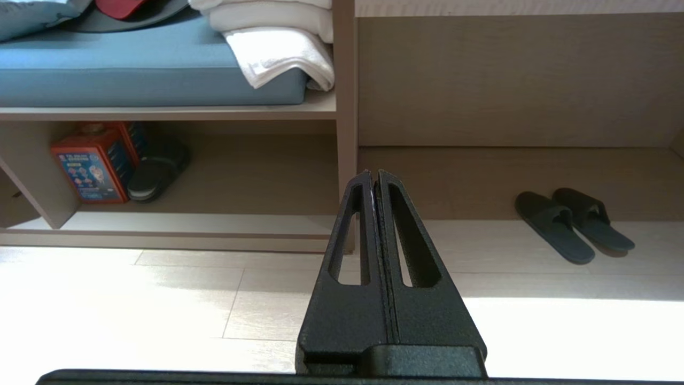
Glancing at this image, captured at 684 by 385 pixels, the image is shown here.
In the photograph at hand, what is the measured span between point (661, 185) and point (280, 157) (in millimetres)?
1245

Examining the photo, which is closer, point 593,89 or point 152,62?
point 152,62

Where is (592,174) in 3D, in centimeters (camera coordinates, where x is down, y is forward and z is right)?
(-7.1, 117.4, 83.6)

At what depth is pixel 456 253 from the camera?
953 millimetres

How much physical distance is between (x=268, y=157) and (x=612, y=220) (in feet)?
3.519

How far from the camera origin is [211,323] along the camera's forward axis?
0.823 meters

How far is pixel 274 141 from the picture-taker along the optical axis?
1.242 metres

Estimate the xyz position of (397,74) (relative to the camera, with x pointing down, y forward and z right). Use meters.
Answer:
(-0.404, 1.161, 0.176)

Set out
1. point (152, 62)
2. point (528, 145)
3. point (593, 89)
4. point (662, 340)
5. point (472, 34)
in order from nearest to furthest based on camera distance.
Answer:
point (152, 62) → point (662, 340) → point (472, 34) → point (593, 89) → point (528, 145)

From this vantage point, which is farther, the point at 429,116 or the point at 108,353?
the point at 429,116

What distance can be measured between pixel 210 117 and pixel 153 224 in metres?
0.432

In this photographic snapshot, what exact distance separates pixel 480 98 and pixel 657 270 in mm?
697

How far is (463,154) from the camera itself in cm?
127.6

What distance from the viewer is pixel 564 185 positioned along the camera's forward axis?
44.68 inches

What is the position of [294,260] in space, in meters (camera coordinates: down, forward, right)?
(0.176, 0.951, -0.135)

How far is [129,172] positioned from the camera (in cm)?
102.8

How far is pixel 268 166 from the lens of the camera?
44.92 inches

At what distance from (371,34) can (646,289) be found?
101.3cm

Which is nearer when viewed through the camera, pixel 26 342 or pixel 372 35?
pixel 26 342

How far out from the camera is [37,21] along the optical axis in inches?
29.05

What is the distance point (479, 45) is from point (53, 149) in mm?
1255

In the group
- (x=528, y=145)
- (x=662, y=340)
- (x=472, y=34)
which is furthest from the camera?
(x=528, y=145)

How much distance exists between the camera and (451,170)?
121.1 cm
